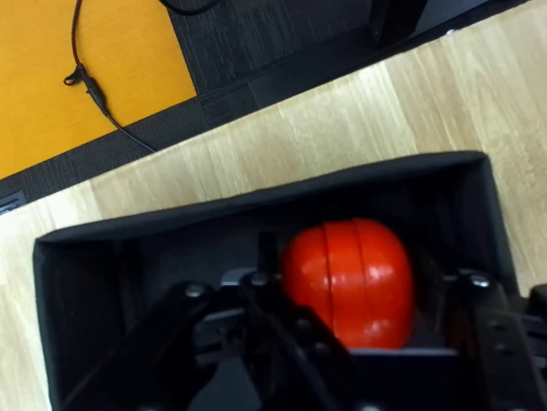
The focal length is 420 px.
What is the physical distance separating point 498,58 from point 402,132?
5.3 centimetres

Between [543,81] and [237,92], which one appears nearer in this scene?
[543,81]

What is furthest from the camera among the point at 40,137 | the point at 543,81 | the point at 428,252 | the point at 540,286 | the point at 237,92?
the point at 40,137

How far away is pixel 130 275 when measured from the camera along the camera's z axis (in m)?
0.208

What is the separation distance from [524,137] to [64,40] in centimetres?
109.4

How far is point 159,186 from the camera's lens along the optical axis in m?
0.216

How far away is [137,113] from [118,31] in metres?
0.202

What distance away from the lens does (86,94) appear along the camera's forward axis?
1.003m

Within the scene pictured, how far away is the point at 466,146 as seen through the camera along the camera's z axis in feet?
0.636

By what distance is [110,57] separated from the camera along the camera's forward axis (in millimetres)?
992

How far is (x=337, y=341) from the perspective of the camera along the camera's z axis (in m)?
0.091

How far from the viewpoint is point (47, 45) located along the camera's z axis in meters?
1.019

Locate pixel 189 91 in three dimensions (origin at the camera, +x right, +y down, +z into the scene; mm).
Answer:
(-194, -263, 965)

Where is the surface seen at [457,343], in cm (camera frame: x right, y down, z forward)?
(4.9, 3.7, 11.2)

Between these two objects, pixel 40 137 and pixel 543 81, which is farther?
pixel 40 137

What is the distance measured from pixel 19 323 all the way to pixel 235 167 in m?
0.148

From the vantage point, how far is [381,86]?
20.0 cm
